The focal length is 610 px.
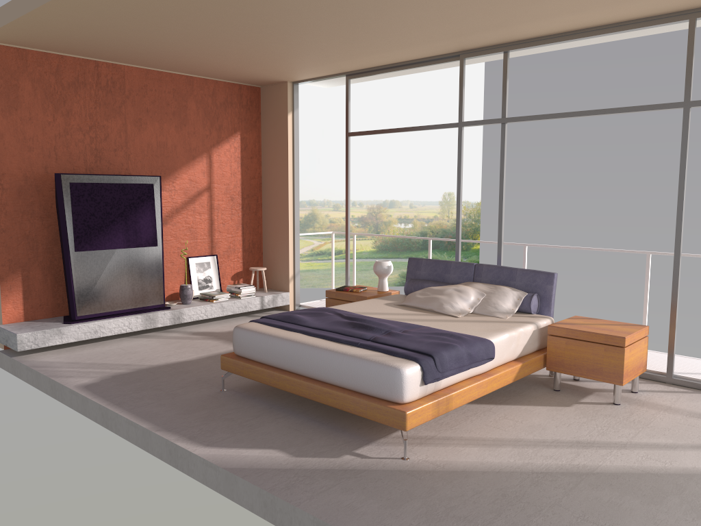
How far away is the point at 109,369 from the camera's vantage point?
5716 millimetres

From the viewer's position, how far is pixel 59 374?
18.2ft

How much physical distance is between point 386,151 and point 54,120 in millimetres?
19695

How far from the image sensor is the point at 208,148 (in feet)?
26.4

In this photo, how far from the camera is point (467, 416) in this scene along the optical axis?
453cm

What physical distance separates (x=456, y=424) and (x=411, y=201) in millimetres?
21872

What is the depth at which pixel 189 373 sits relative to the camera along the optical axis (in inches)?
220

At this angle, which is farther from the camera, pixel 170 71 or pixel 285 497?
pixel 170 71

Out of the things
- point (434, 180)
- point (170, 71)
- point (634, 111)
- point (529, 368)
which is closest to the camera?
point (529, 368)

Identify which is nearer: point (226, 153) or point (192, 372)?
point (192, 372)

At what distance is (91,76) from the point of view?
6.86m

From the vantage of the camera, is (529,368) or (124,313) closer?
(529,368)

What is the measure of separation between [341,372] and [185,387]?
1.72 metres

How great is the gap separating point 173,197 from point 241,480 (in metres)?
4.97

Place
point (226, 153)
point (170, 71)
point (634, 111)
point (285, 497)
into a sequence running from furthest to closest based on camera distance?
point (226, 153) > point (170, 71) > point (634, 111) > point (285, 497)

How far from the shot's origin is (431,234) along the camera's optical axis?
1028 inches

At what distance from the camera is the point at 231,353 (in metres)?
5.12

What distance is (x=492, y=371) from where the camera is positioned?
15.2ft

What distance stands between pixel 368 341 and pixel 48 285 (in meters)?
4.16

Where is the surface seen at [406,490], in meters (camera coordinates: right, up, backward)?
(0.31, -1.27, -3.41)

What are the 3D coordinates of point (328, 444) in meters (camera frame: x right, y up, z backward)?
(-0.14, -1.20, -4.03)

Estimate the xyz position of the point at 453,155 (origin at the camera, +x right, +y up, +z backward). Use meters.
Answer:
(4.39, 4.59, -25.86)

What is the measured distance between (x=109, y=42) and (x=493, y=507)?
555 centimetres
